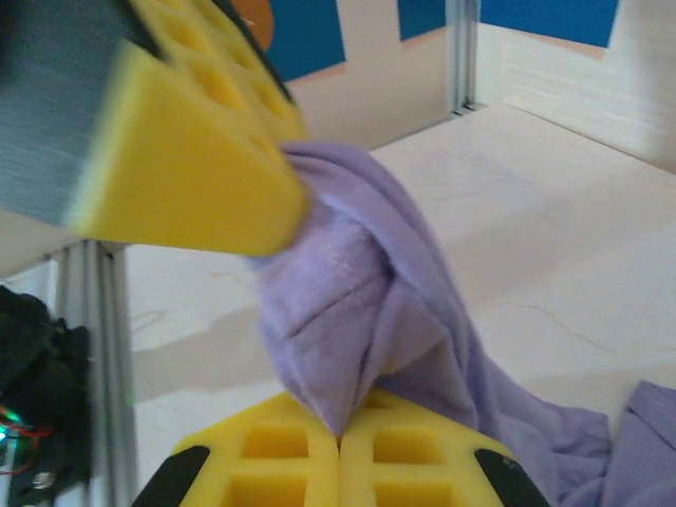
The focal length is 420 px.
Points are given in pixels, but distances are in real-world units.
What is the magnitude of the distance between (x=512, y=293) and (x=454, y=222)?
0.440 feet

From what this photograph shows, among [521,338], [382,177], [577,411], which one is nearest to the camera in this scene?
[382,177]

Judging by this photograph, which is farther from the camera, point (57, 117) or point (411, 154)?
point (411, 154)

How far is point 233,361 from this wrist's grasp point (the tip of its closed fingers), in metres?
0.368

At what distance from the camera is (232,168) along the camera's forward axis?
0.070m

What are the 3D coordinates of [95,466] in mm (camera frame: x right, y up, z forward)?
(-220, -195, 376)

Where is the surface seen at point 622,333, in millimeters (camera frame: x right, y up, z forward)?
(266, -74, 381)

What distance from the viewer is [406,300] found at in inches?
2.83

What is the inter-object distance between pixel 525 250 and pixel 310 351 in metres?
0.469

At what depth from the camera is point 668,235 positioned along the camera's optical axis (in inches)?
17.99

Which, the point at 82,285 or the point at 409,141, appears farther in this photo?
the point at 409,141

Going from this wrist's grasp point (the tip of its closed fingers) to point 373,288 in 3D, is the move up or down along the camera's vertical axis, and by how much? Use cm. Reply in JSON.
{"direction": "up", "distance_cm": 2.8}

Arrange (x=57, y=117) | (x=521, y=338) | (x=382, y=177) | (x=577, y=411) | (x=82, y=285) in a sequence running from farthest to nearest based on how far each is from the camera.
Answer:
(x=82, y=285), (x=521, y=338), (x=577, y=411), (x=382, y=177), (x=57, y=117)

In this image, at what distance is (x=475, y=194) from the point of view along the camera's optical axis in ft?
1.882

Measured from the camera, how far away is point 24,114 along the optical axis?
0.067m

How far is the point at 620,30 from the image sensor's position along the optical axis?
0.525 metres

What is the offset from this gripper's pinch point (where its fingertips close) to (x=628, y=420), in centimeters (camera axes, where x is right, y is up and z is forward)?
(22.1, -9.4, 21.8)

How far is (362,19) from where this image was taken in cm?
67.0

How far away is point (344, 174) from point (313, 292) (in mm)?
27

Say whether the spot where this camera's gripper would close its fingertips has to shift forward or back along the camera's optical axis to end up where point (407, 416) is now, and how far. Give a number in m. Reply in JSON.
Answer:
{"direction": "back", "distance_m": 0.020}

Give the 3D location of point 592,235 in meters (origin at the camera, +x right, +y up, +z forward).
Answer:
(0.298, 0.022, 0.478)

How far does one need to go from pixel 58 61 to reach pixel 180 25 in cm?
2.3

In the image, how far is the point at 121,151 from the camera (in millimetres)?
63

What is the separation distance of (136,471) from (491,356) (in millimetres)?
339

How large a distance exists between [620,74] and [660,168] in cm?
13.6

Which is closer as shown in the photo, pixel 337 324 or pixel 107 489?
pixel 337 324

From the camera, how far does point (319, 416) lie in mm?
71
